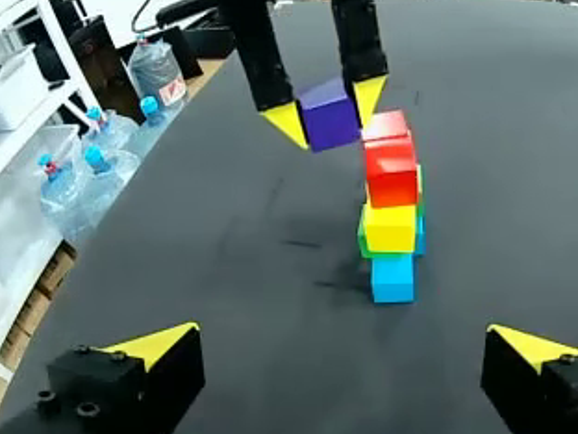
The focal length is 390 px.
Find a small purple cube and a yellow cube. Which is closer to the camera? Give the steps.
Small purple cube: at (328, 110), depth ≈ 21.8 cm
Yellow cube: at (389, 227), depth ≈ 24.1 cm
Depths: 21.8 < 24.1
Closer: small purple cube
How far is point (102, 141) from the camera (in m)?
1.249
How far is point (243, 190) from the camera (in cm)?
40.7
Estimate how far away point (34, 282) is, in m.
1.163
